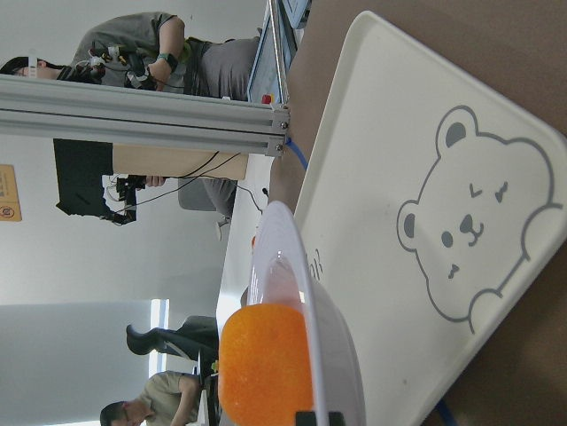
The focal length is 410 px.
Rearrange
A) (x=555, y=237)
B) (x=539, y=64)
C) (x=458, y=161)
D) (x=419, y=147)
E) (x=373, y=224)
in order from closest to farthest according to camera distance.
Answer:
(x=555, y=237) < (x=539, y=64) < (x=458, y=161) < (x=419, y=147) < (x=373, y=224)

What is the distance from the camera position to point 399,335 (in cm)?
29.5

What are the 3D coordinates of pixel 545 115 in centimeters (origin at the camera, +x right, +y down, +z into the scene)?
(12.4, -4.5, 19.4)

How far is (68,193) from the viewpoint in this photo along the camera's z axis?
48.54 inches

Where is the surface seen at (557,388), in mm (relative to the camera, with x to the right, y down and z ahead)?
(124, 80, 183)

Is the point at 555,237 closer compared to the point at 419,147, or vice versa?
the point at 555,237

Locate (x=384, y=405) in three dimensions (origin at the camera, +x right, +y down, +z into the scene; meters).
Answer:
(0.076, 0.147, 0.311)

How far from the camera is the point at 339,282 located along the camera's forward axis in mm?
389

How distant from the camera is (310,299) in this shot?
0.168 meters

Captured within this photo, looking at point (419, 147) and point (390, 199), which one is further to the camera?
point (390, 199)

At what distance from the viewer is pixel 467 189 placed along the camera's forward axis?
9.31 inches

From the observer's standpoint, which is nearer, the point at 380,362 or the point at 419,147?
the point at 419,147

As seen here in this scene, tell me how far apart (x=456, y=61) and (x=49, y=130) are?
17.70 inches

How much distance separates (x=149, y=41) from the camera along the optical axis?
1.420 m

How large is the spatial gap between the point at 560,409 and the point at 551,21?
179 millimetres

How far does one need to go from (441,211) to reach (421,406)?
12.3 cm

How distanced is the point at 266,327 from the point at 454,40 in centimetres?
20.8

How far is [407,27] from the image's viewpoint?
304 mm

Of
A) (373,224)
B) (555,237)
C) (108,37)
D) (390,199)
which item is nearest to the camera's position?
(555,237)

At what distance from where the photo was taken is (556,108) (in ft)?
0.616

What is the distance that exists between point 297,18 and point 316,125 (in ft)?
1.398

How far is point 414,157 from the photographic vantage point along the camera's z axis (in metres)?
0.286

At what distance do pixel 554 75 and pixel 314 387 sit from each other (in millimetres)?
176
